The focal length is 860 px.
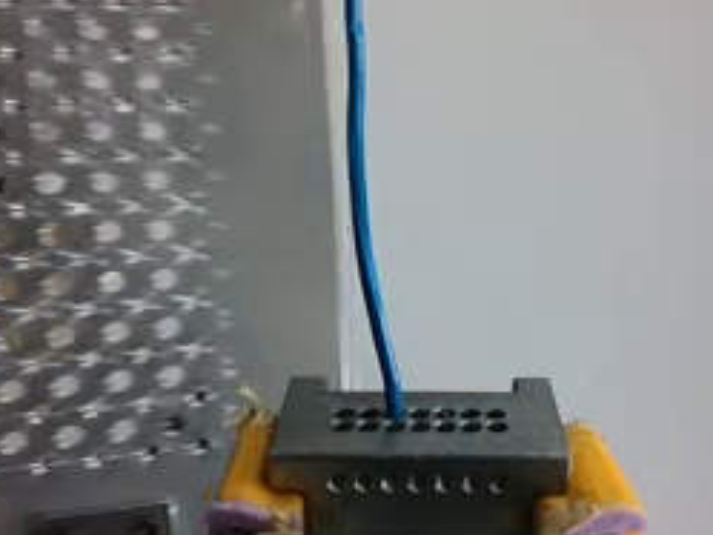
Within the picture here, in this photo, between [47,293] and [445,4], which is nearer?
[47,293]

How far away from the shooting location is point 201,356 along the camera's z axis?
0.359 metres

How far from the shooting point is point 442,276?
40.0cm

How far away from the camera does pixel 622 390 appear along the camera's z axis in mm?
423

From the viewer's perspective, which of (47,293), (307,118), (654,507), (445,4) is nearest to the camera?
(47,293)

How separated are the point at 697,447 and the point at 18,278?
1.088 feet

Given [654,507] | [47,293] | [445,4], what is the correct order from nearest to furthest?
[47,293] → [445,4] → [654,507]

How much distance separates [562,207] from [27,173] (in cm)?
23.8

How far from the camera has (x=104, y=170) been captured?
354 mm

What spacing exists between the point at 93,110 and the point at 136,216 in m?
0.044

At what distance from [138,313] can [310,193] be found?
87 millimetres

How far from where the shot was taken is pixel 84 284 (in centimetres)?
35.0

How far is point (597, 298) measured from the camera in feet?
1.378

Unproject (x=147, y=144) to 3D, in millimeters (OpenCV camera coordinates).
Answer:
(-84, -49, 358)

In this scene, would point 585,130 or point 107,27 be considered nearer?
point 107,27

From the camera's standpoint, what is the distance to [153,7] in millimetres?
361

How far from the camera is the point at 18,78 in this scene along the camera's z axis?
1.142ft

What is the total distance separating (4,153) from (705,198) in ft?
1.068

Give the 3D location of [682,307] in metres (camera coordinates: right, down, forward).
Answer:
(0.167, 0.020, 0.431)

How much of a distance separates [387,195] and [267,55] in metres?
0.079

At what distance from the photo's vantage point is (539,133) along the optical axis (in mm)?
413

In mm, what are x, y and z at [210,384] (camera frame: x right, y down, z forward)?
(-60, 49, 359)

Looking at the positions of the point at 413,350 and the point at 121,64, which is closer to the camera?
the point at 121,64
